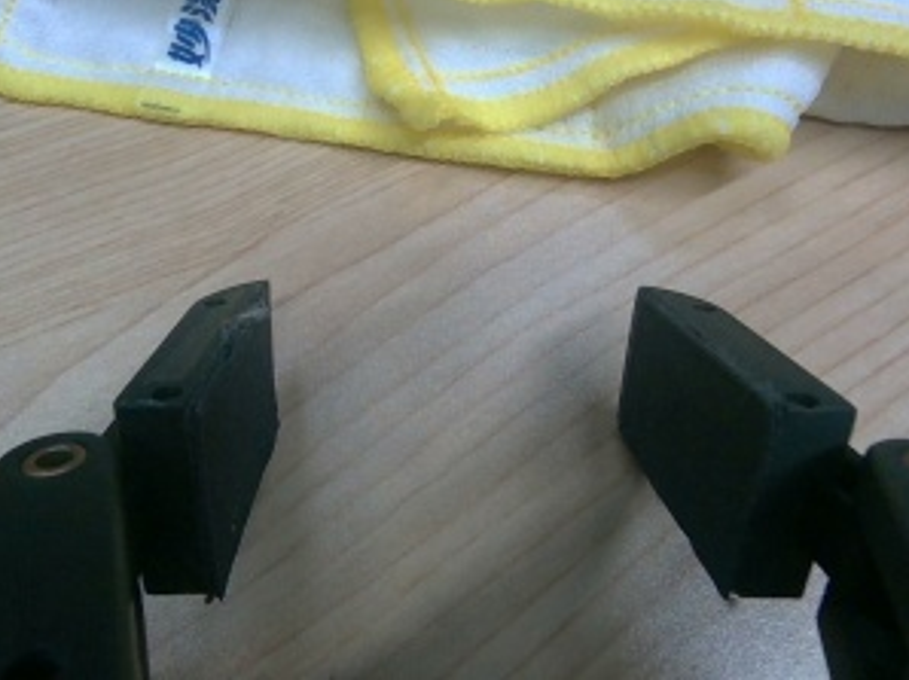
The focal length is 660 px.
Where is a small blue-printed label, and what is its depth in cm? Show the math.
Pixel: (199, 25)
Edges: (179, 11), (226, 24)
Apparent span = √((226 - 179)² + (24 - 11)²) = 49 px
Real span ≈ 1.1 cm
Distance from the camera = focal length · real span / apparent span = 660 · 1.1 / 49 = 14.8 cm
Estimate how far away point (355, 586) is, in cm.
9.5
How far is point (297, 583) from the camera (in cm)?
9.5
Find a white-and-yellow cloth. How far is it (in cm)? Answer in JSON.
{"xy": [559, 62], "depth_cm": 12.9}
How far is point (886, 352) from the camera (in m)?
0.11
